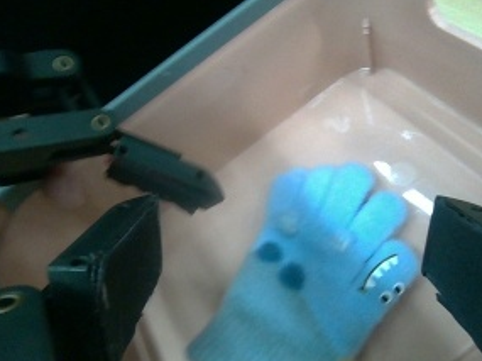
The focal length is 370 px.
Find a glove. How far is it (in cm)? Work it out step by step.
Location: (322, 278)
Edge pixels: (253, 247), (368, 337)
Apparent size = √((368 - 253)² + (337 - 247)²) = 146 px
Physical size ≈ 7.0 cm
Depth = focal length × physical size / apparent size = 370 × 7.0 / 146 = 17.7 cm
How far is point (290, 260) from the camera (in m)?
0.186
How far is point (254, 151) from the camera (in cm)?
25.6
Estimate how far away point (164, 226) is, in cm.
25.5
